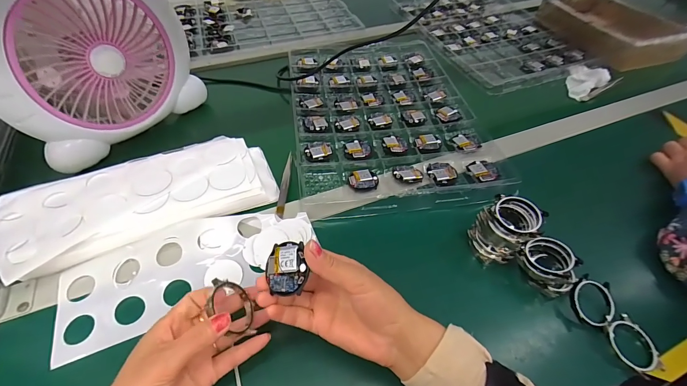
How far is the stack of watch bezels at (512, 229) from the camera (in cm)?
36.3
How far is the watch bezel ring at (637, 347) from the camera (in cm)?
31.7
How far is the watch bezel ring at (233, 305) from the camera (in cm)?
27.8
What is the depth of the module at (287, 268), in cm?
26.6
